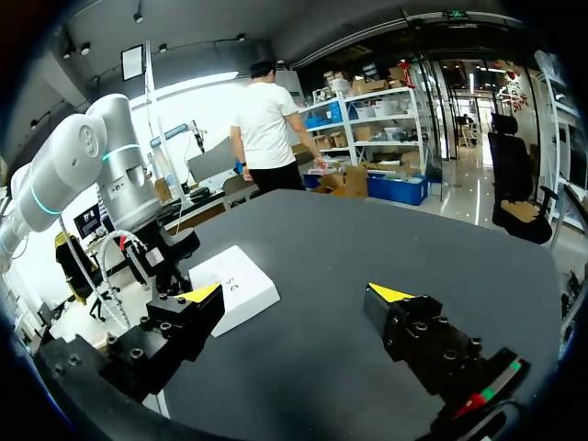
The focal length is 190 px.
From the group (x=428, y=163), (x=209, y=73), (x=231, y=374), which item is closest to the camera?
(x=231, y=374)

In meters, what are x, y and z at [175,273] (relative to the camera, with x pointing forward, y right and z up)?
(0.292, -0.219, -0.094)

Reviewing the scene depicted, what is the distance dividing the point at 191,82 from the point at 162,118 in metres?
0.818

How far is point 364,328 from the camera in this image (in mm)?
226

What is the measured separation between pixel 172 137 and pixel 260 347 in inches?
75.09

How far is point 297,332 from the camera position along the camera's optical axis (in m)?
0.249

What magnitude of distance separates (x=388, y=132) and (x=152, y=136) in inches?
145.49

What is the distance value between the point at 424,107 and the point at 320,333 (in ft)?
9.152

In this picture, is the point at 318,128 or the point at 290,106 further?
the point at 318,128

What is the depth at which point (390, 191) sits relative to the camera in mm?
2186

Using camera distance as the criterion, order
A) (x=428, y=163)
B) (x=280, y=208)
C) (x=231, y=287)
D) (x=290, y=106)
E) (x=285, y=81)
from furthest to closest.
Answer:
(x=285, y=81) > (x=428, y=163) > (x=290, y=106) > (x=280, y=208) > (x=231, y=287)

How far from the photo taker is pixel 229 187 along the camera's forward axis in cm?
184.1

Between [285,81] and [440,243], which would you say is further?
[285,81]

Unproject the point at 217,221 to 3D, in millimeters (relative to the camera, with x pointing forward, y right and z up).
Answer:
(784, -339, -3)

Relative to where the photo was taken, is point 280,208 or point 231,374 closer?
point 231,374

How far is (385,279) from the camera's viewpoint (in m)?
0.295

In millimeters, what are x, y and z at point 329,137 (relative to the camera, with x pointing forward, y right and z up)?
(3098, 570, 1448)

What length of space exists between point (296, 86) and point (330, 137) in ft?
5.433

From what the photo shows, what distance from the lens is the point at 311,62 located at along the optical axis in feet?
10.196

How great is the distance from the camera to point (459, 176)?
7.568ft

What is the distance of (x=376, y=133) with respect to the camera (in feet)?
8.097

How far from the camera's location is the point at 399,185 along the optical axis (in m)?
2.032

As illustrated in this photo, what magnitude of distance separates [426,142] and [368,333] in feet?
8.500
